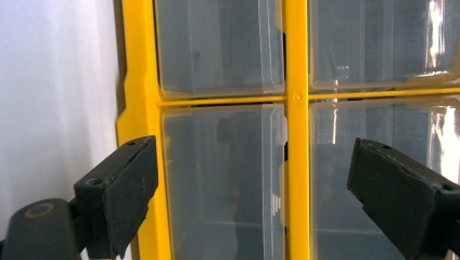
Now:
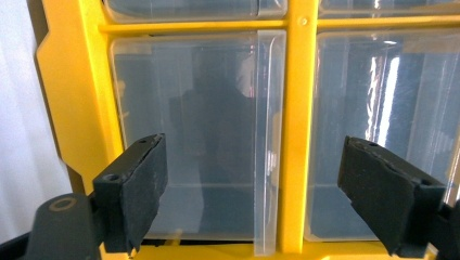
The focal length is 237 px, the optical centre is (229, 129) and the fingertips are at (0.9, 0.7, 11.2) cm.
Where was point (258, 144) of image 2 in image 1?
[264, 188]
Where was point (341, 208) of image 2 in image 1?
[345, 251]
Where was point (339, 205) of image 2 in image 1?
[344, 248]
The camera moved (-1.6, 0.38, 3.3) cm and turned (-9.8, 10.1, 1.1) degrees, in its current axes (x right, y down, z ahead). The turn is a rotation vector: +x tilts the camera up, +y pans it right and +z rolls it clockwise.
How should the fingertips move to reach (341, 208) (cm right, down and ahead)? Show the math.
In image 1: (345, 251)
Lens distortion: small
With the camera's turn undone = (345, 251) rotated by (9.8, -10.1, -1.1) degrees = (293, 196)
Parallax in x = 293 - 341 = -48 px
Pixels from centre = 293 - 229 = 64 px
Depth = (focal length * move right - pixels from centre * move ahead) / parallax = (237 * (-1.6) - 64 * 3.3) / (-48) = (-379.2 - 211.2) / (-48) = -590.4 / (-48) = 12.3 cm
Right of the camera = (x - centre x) * depth / focal length = (341 - 229) * 12.3 / 237 = 5.8 cm
Down from the camera = (y - centre y) * depth / focal length = (208 - 129) * 12.3 / 237 = 4.1 cm
Offset = (right, down, depth) - fingertips = (5.8, 4.1, 12.3) - (0.9, 0.7, 11.2) = (4.9, 3.4, 1.1) cm
Would the fingertips close on that exact spot? no
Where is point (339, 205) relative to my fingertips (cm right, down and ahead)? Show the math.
In image 1: (344, 248)
Lens distortion: small
With the camera's turn undone = (344, 248) rotated by (9.8, -10.1, -1.1) degrees = (292, 194)
Parallax in x = 292 - 339 = -47 px
Pixels from centre = 292 - 229 = 63 px
Depth = (focal length * move right - pixels from centre * move ahead) / parallax = (237 * (-1.6) - 63 * 3.3) / (-47) = (-379.2 - 207.9) / (-47) = -587.1 / (-47) = 12.5 cm
Right of the camera = (x - centre x) * depth / focal length = (339 - 229) * 12.5 / 237 = 5.8 cm
Down from the camera = (y - centre y) * depth / focal length = (205 - 129) * 12.5 / 237 = 4.0 cm
Offset = (right, down, depth) - fingertips = (5.8, 4.0, 12.5) - (0.9, 0.7, 11.2) = (4.9, 3.3, 1.3) cm
Would the fingertips close on that exact spot? no
